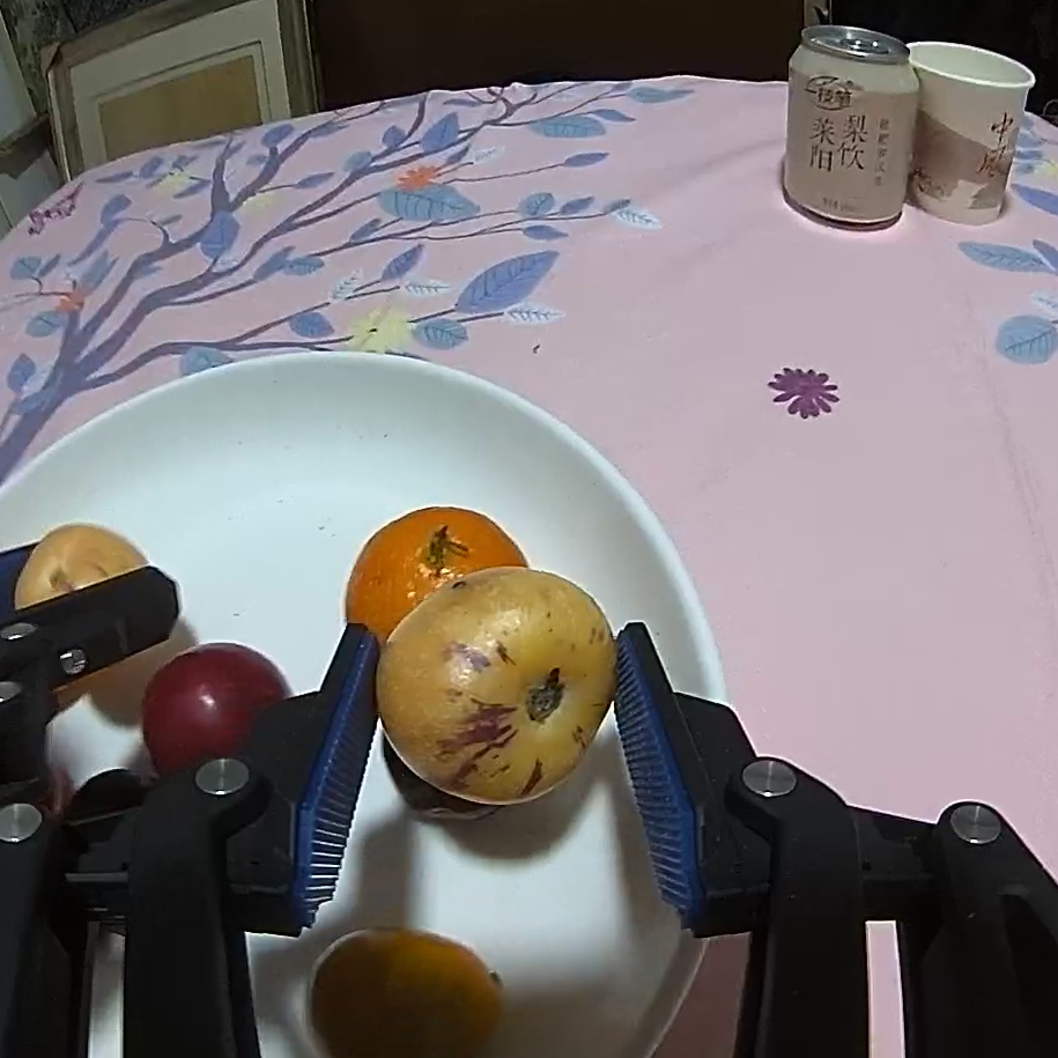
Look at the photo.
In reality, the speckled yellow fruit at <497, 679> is 37 mm wide.
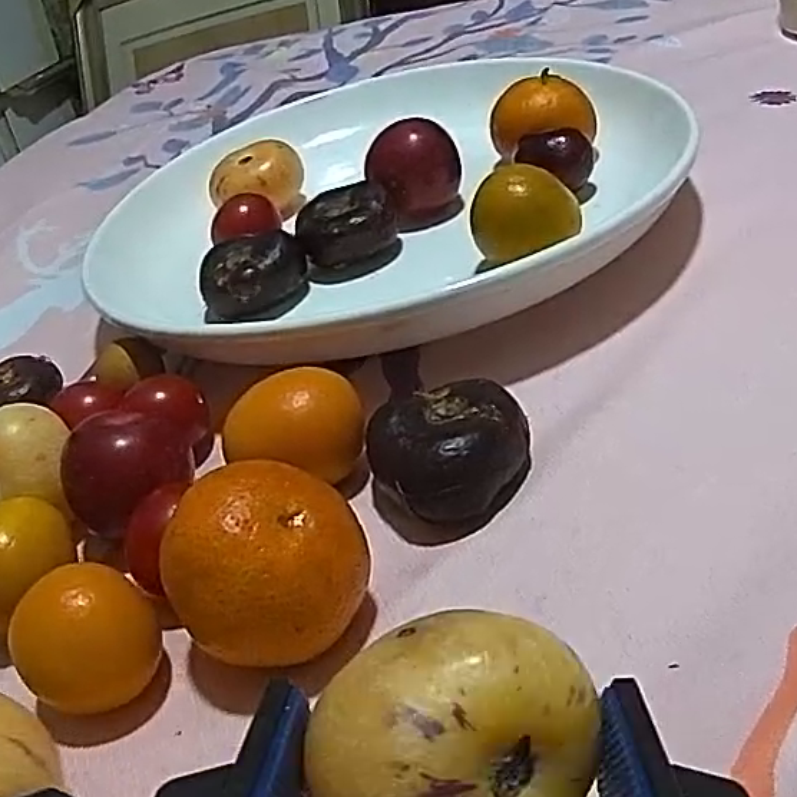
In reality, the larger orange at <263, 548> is 46 mm wide.
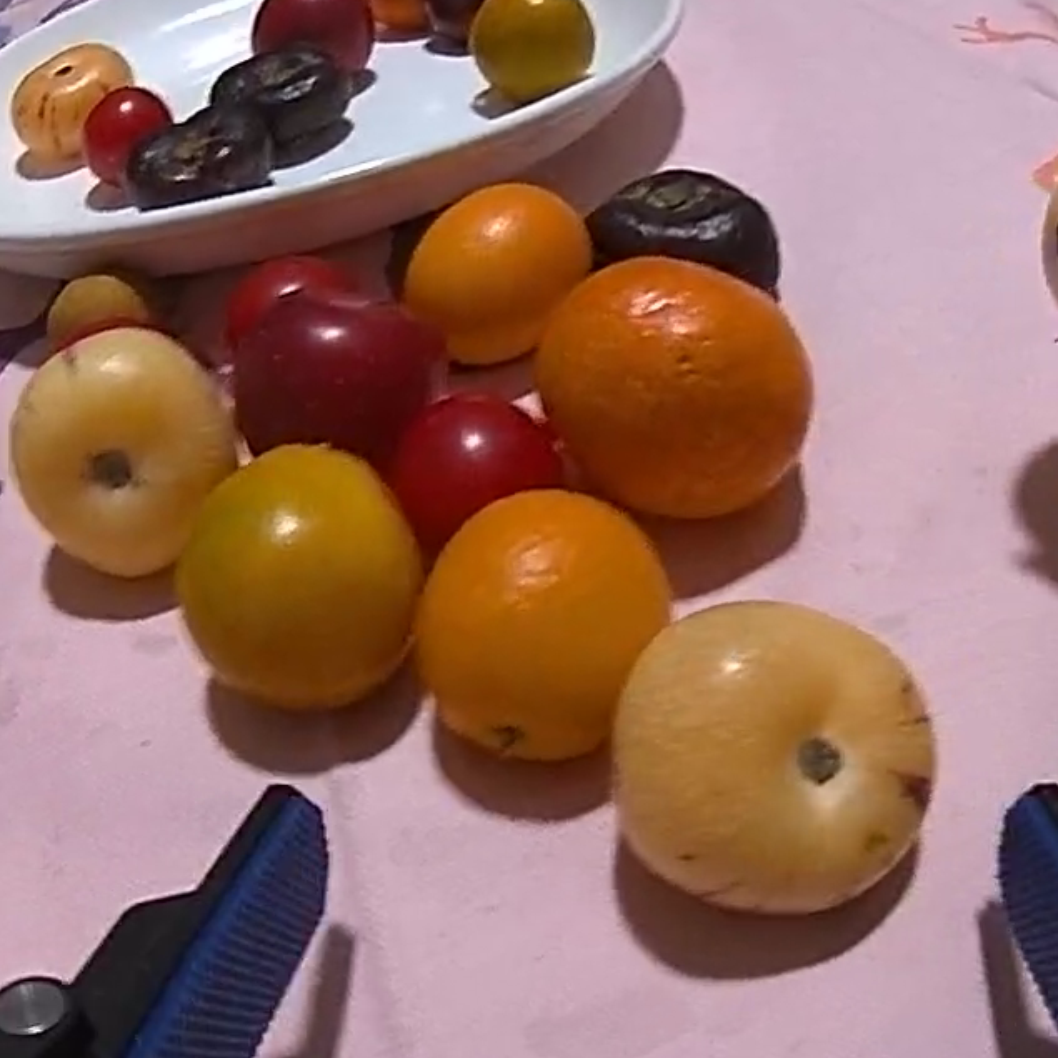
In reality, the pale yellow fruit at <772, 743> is 38 mm wide.
